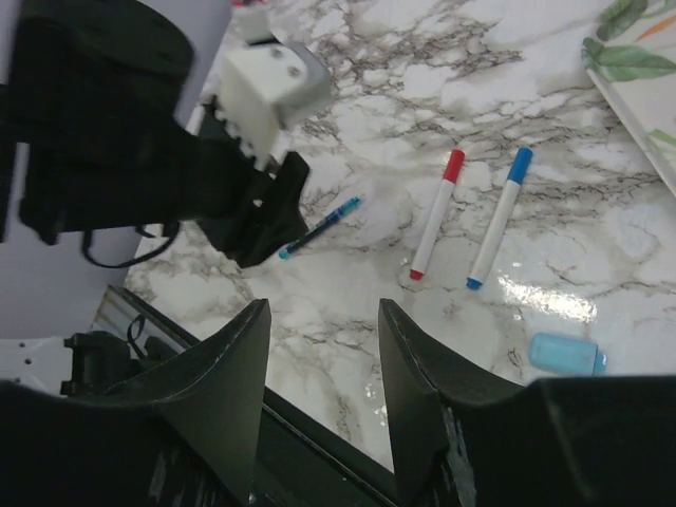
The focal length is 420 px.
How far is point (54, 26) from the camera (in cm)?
16.0
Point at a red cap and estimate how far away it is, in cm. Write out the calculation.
Pixel: (456, 158)
Edge pixels: (449, 179), (459, 150)
Apparent size = sqrt((459 - 449)^2 + (179 - 150)^2) = 31 px
True size: about 2.8 cm
Depth = focal length * true size / apparent size = 420 * 2.8 / 31 = 37.9 cm
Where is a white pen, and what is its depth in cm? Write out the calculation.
Pixel: (482, 266)
Edge pixels: (473, 290), (528, 148)
Apparent size = sqrt((528 - 473)^2 + (290 - 148)^2) = 152 px
True size: about 12.4 cm
Depth = focal length * true size / apparent size = 420 * 12.4 / 152 = 34.3 cm
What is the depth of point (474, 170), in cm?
36.7
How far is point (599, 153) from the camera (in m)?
0.310
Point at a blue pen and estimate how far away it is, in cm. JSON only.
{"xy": [334, 217], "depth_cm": 44.4}
